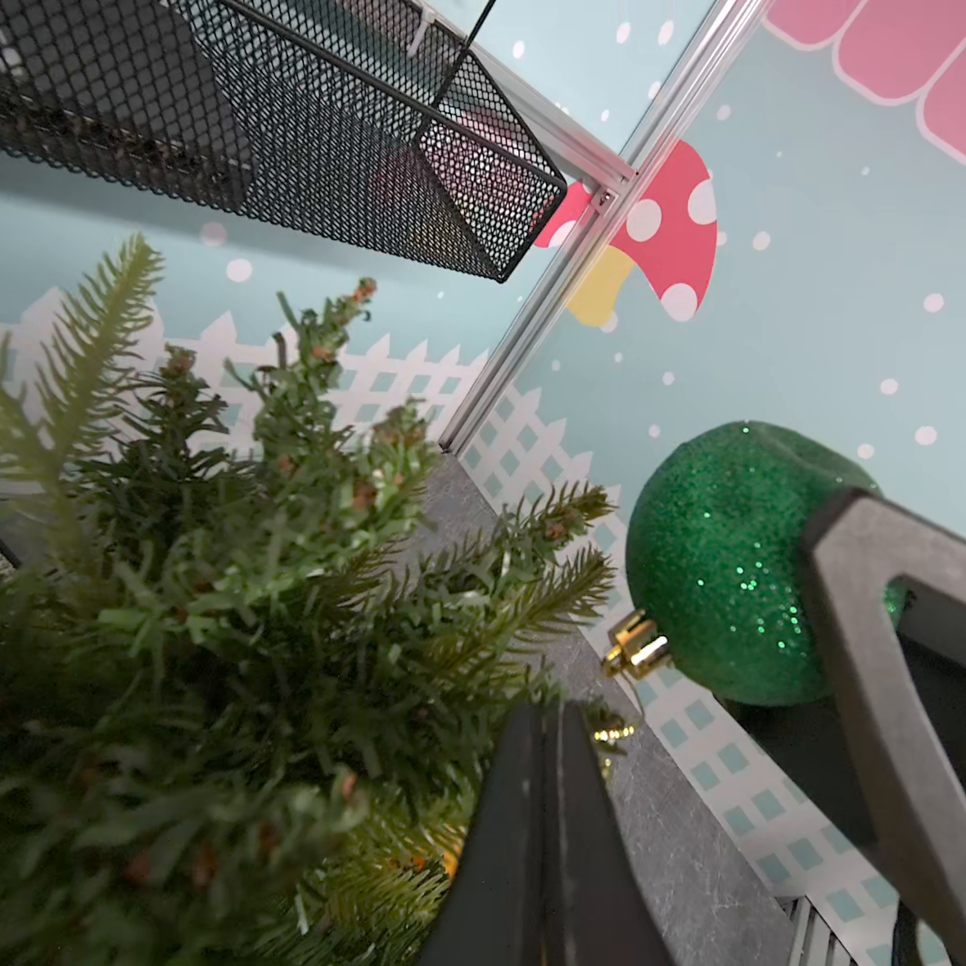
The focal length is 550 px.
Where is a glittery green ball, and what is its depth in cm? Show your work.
Location: (729, 499)
Edges: (708, 688), (773, 426)
Size in the image = sqrt((773 - 708)^2 + (688 - 426)^2) = 270 px
Actual size: about 5.4 cm
Depth = focal length * actual size / size in the image = 550 * 5.4 / 270 = 11.0 cm
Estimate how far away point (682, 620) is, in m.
0.112
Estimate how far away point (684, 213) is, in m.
0.662
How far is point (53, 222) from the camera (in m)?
0.361
